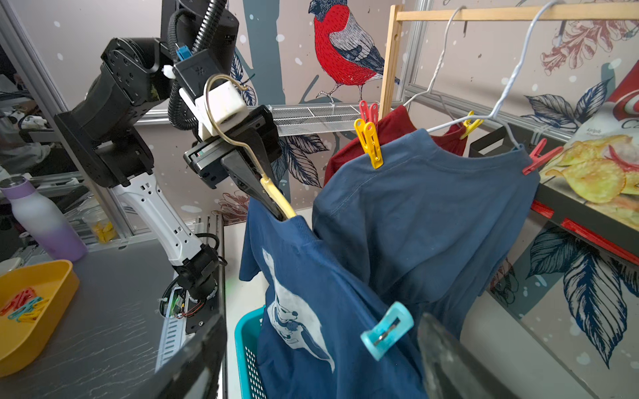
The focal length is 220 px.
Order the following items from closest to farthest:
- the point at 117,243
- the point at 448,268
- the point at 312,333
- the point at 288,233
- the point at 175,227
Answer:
1. the point at 288,233
2. the point at 312,333
3. the point at 448,268
4. the point at 175,227
5. the point at 117,243

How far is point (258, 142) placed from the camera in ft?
0.79

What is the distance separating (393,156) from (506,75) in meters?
0.54

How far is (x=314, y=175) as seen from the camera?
926 millimetres

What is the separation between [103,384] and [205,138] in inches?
22.23

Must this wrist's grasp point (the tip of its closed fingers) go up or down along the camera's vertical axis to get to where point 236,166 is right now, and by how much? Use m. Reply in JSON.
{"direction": "up", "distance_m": 0.080}

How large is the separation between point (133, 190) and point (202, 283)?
255mm

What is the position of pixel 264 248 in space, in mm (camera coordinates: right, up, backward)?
(-74, -63, -294)

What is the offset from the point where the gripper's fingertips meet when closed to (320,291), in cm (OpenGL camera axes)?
(0.0, -3.6, -12.5)

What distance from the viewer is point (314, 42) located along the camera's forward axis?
0.68 m

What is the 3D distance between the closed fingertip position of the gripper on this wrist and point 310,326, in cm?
21.0

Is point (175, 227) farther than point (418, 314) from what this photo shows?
Yes

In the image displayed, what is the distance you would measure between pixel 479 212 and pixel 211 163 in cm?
39.2

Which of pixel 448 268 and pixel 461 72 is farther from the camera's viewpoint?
pixel 461 72

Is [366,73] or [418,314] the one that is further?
[366,73]

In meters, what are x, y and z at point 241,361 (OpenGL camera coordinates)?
(-0.140, -0.272, -0.395)

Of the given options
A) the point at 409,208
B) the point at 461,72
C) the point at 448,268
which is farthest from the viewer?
the point at 461,72

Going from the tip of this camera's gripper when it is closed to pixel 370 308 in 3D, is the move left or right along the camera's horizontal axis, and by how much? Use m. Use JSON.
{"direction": "right", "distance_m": 0.040}

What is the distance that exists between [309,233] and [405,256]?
220 millimetres

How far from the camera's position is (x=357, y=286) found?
0.18 m

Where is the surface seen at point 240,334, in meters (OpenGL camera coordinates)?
(-0.155, -0.248, -0.434)

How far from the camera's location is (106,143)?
16.17 inches

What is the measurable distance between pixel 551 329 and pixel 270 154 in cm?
77.9

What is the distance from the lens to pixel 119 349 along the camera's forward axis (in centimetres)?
49.9

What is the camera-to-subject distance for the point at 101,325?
0.54 metres

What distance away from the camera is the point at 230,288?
2.071 feet

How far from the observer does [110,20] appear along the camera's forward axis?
0.51 m
